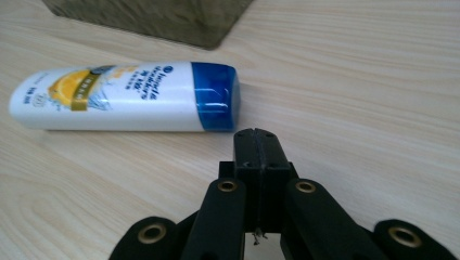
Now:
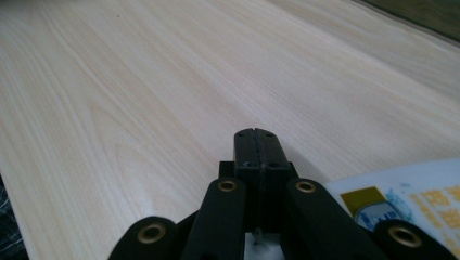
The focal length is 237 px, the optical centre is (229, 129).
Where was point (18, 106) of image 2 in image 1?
out of view
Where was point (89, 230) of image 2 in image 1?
out of view
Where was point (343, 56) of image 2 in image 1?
[119, 63]
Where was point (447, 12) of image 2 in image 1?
[158, 27]
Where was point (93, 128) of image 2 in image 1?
out of view
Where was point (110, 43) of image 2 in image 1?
out of view
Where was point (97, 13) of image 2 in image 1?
out of view
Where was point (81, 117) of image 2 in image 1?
out of view
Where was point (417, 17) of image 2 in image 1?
[153, 33]
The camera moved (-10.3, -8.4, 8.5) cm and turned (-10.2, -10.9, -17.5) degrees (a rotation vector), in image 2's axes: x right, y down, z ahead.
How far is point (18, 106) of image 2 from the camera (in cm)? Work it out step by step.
Match in image 1: out of view, so can't triangulate
Depth ≈ 17.6 cm
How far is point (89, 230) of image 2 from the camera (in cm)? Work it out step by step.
Match in image 1: out of view, so can't triangulate
Depth ≈ 12.4 cm
